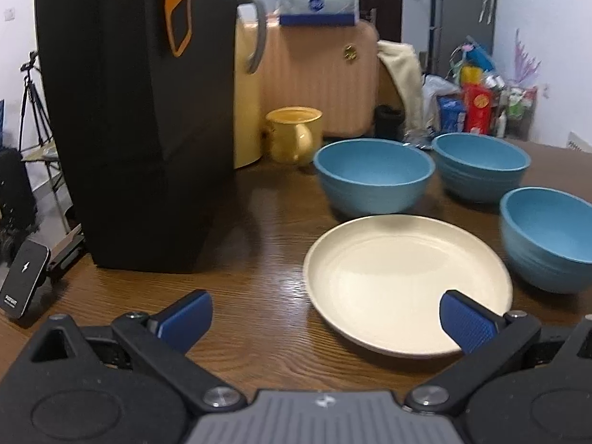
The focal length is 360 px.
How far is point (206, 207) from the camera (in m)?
0.424
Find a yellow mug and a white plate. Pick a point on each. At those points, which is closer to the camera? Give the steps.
Yellow mug: pixel (295, 137), depth: about 58.4 cm
White plate: pixel (377, 275), depth: about 35.4 cm
Depths: 35.4 < 58.4
Answer: white plate
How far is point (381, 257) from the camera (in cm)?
37.8
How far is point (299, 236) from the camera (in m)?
0.428
